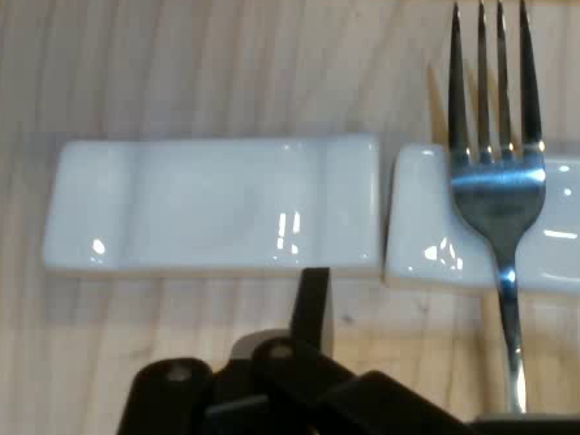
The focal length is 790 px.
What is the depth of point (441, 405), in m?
0.24
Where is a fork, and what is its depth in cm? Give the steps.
Position in the image: (495, 184)
Endpoints: (458, 207), (542, 204)
Apparent span = √((542 - 458)² + (207 - 204)²) = 84 px
Real span ≈ 2.4 cm
Depth = focal length × real span / apparent span = 790 × 2.4 / 84 = 22.6 cm
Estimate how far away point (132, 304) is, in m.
0.26
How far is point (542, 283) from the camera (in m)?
0.22
